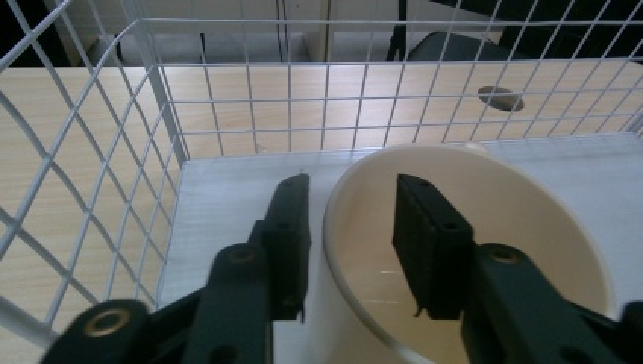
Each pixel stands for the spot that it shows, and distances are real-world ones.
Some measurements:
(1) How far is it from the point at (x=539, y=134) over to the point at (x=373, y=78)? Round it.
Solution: 17 cm.
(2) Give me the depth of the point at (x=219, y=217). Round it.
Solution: 21 cm.
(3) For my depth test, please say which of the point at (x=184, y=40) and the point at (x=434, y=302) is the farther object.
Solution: The point at (x=184, y=40).
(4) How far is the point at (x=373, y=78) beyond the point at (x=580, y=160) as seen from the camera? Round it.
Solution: 9 cm.
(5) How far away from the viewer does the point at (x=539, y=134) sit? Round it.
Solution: 30 cm.
